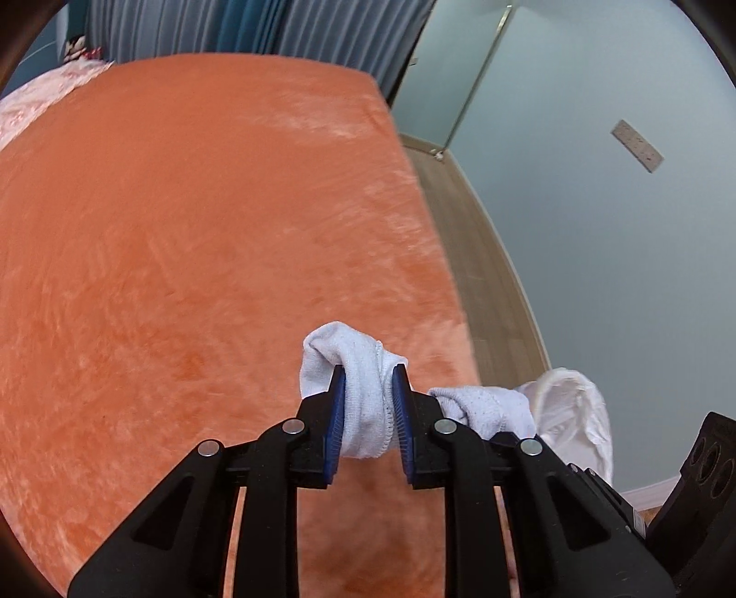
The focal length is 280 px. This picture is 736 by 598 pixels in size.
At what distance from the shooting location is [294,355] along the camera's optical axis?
26.0 cm

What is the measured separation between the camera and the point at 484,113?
1.40m

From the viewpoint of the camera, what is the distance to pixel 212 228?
30.4cm

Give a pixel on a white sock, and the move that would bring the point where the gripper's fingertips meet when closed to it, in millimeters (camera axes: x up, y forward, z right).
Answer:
(364,391), offset (-3, -19, -2)

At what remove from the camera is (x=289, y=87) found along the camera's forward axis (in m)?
0.63

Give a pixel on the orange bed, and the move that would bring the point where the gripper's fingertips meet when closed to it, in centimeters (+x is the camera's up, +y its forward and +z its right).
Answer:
(184, 253), offset (8.7, 14.3, -21.1)

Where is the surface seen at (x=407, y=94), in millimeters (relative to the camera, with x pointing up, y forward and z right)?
(1348, 1494, 258)

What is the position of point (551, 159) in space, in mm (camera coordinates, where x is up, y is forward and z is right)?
(641, 980, 838)

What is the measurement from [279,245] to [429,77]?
5.980ft

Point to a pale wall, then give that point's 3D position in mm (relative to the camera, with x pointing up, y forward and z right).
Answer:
(598, 253), at (173, 797, 866)

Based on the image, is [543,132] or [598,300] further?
[543,132]

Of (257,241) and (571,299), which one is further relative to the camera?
(571,299)

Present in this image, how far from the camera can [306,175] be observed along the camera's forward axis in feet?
1.35

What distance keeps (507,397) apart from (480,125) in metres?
1.84

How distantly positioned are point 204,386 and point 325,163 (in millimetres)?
394

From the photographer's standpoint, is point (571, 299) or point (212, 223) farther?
point (571, 299)

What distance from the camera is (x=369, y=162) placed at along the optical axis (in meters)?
0.49

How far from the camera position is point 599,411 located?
32.2cm

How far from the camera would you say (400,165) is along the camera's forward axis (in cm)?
52.7

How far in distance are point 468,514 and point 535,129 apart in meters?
1.56
